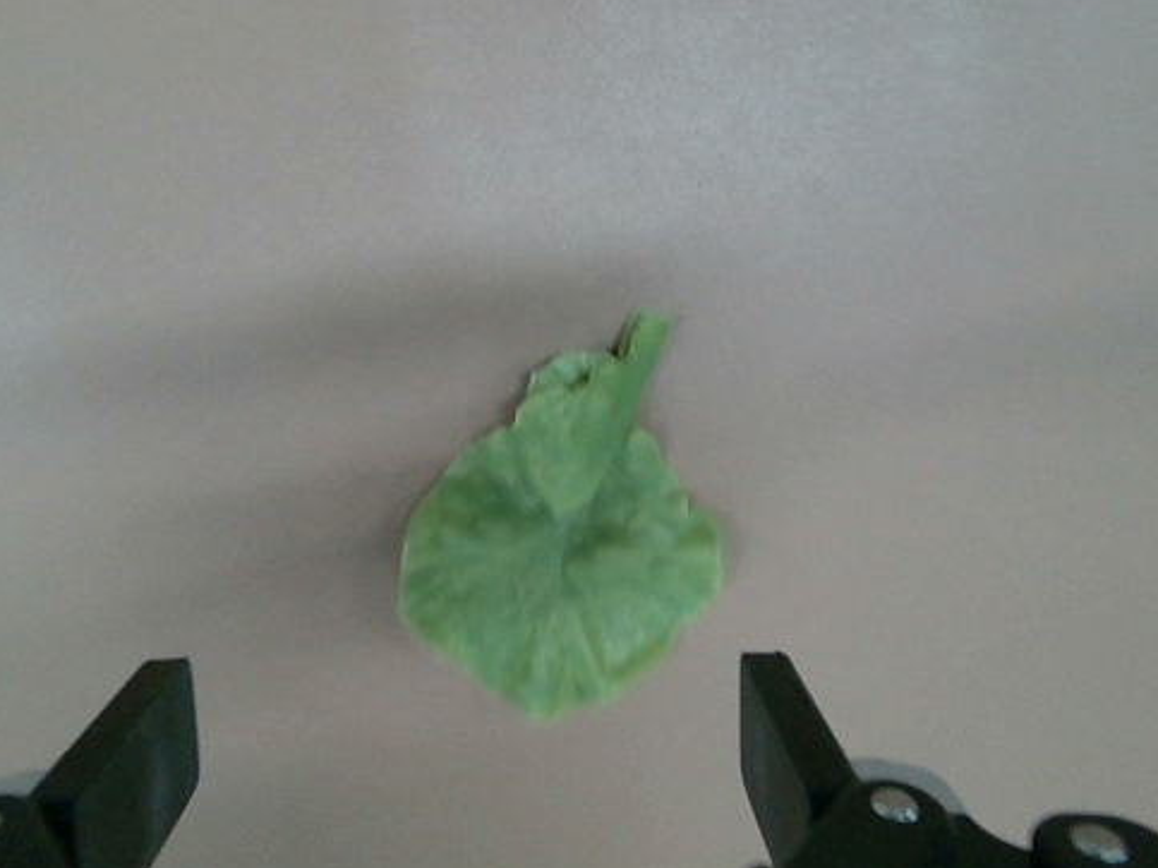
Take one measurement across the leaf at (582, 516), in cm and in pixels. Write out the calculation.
Real size ≈ 10.2 cm
Opposite edges: (489, 431), (693, 617)
Size in the image = √((693 - 489)² + (617 - 431)²) = 276 px
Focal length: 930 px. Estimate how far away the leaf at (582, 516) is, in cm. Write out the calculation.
Distance from the camera = focal length · real size / size in the image = 930 · 10.2 / 276 = 34.4 cm
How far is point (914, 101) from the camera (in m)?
0.315
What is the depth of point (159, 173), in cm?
32.6
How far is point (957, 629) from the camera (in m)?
0.338
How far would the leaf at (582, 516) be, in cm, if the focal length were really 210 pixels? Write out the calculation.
Distance from the camera = focal length · real size / size in the image = 210 · 10.2 / 276 = 7.8 cm
